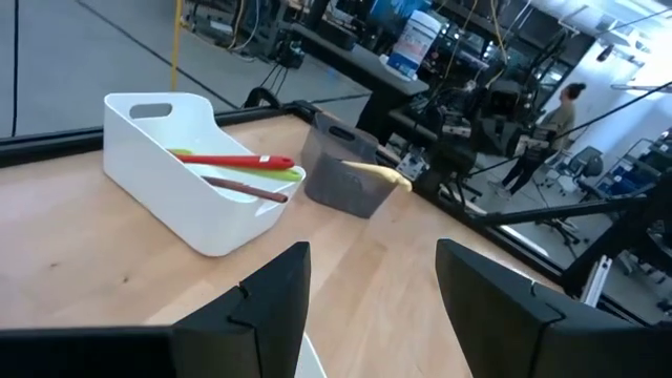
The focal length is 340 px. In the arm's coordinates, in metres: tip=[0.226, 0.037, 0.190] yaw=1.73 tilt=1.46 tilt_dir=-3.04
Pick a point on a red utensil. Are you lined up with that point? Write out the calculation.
Red utensil: pixel (236, 161)
Where the gripper would land, going straight down: below the picture
Error right in the picture ~ -0.074 m
Error up in the picture ~ 0.256 m
Picture right, in the arm's axes = (cos(yaw), sin(yaw)) = (cos(1.73), sin(1.73)) = (-0.159, 0.987)
Picture up, in the arm's axes = (-sin(yaw), cos(yaw)) = (-0.987, -0.159)
Move = error right * picture right + error up * picture up = -0.074 * (-0.159, 0.987) + 0.256 * (-0.987, -0.159) = (-0.241, -0.114) m
New position = tip + move = (0.226, 0.037) + (-0.241, -0.114) = (-0.015, -0.077) m
Distance to move = sqrt((-0.241)**2 + (-0.114)**2) = 0.267 m
Lined up (within 0.02 m)? 0.267 >= 0.02, so no
